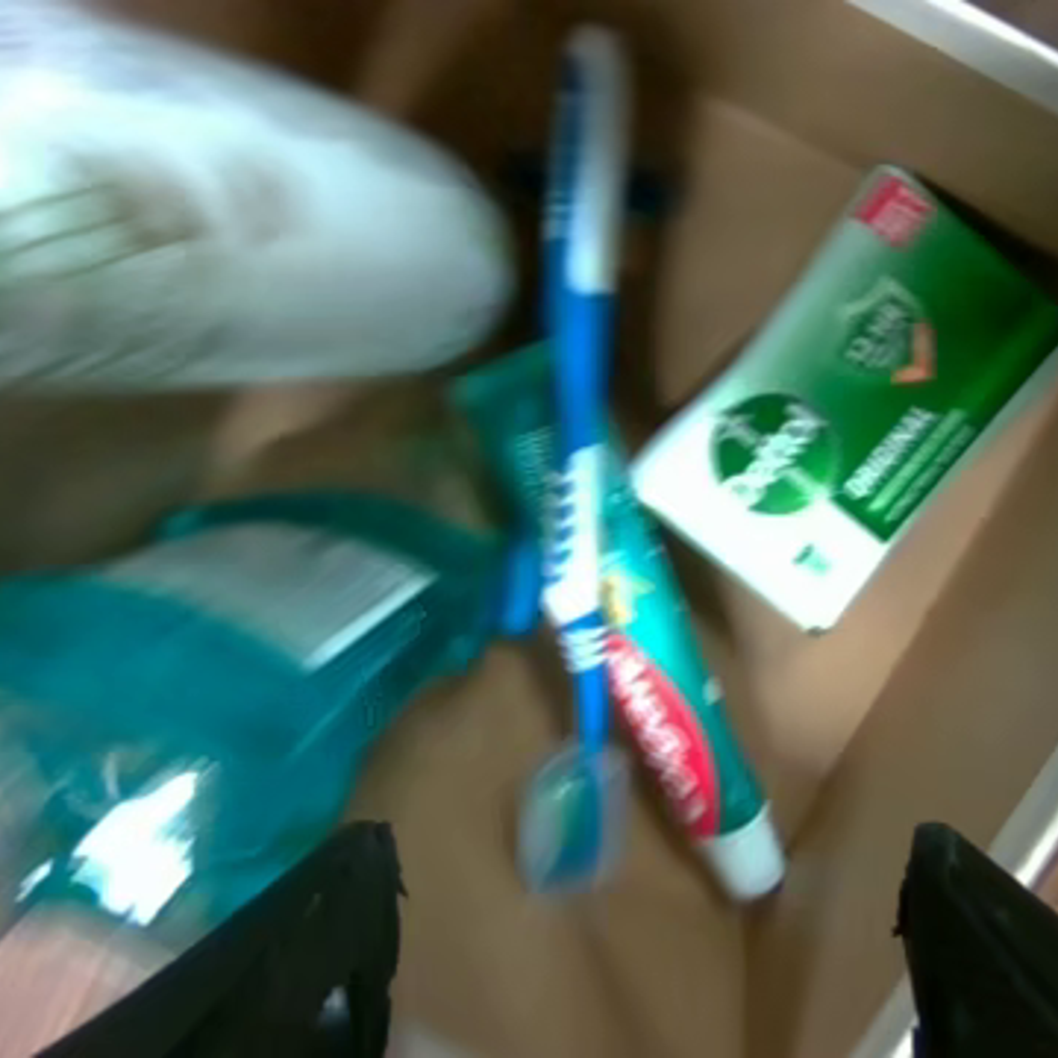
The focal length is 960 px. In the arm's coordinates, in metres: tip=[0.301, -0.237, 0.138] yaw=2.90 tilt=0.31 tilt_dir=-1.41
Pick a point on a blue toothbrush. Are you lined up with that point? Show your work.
Blue toothbrush: at (574, 797)
Spot straight below the gripper: (726, 566)
Offset right in the picture ≈ -0.035 m
Offset up in the picture ≈ -0.054 m
Picture right, in the arm's axes = (cos(yaw), sin(yaw)) = (cos(2.90), sin(2.90)) = (-0.971, 0.239)
Picture up, in the arm's axes = (-sin(yaw), cos(yaw)) = (-0.239, -0.971)
Move = offset right × picture right + offset up × picture up = -0.035 × (-0.971, 0.239) + (-0.054) × (-0.239, -0.971) = (0.047, 0.044) m
Target = tip + move = (0.301, -0.237) + (0.047, 0.044) = (0.348, -0.193) m
Length of the move = √(0.047² + 0.044²) = 0.064 m
Lined up (within 0.02 m)? 0.064 ≥ 0.02, so no
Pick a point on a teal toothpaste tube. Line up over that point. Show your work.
Teal toothpaste tube: at (665, 689)
Spot straight below the gripper: (726, 566)
Offset right in the picture ≈ -0.012 m
Offset up in the picture ≈ -0.023 m
Picture right, in the arm's axes = (cos(yaw), sin(yaw)) = (cos(2.90), sin(2.90)) = (-0.971, 0.239)
Picture up, in the arm's axes = (-sin(yaw), cos(yaw)) = (-0.239, -0.971)
Move = offset right × picture right + offset up × picture up = -0.012 × (-0.971, 0.239) + (-0.023) × (-0.239, -0.971) = (0.017, 0.019) m
Target = tip + move = (0.301, -0.237) + (0.017, 0.019) = (0.318, -0.218) m
Length of the move = √(0.017² + 0.019²) = 0.025 m
Lined up before moving (within 0.02 m)? 0.025 ≥ 0.02, so no
